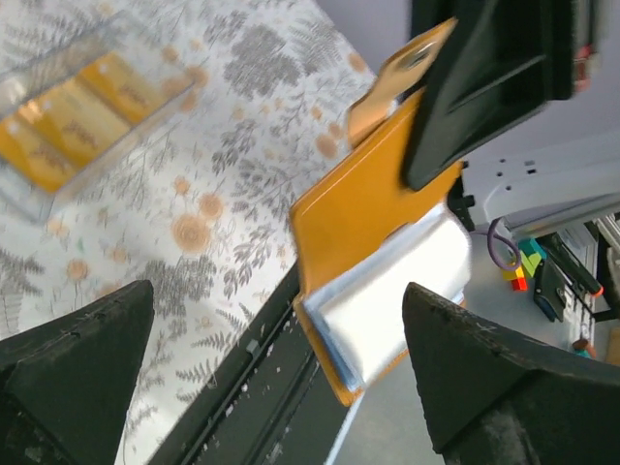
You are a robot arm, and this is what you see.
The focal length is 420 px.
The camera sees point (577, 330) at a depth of 0.869 m.
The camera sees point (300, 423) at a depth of 0.422 m.
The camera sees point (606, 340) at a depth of 2.889 m.
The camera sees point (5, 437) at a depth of 0.066 m.
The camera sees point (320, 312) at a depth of 0.200 m.
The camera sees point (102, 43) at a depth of 0.437 m.
